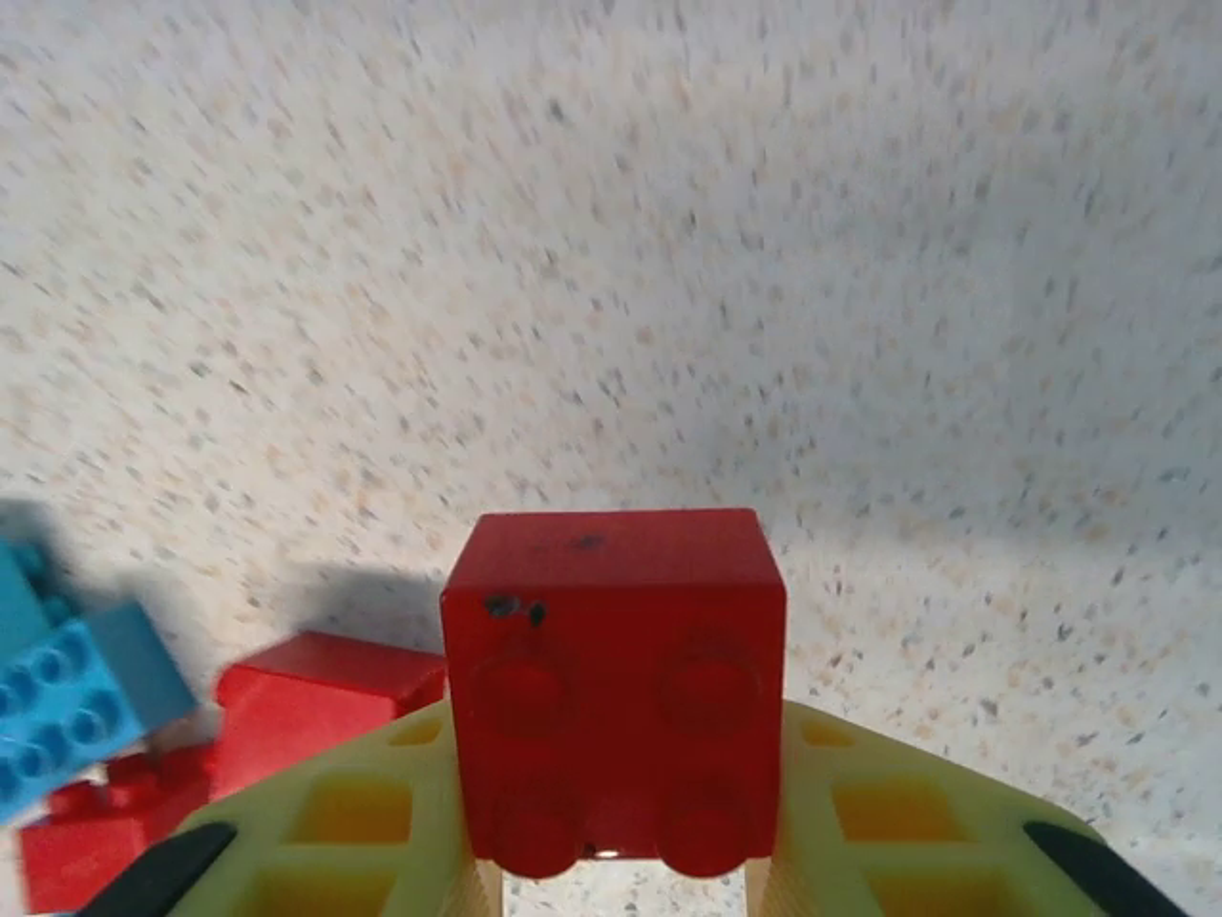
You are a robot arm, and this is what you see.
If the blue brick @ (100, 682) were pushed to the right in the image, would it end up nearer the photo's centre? yes
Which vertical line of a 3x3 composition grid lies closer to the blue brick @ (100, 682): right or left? left
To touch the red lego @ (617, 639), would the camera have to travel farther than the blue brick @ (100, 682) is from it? no
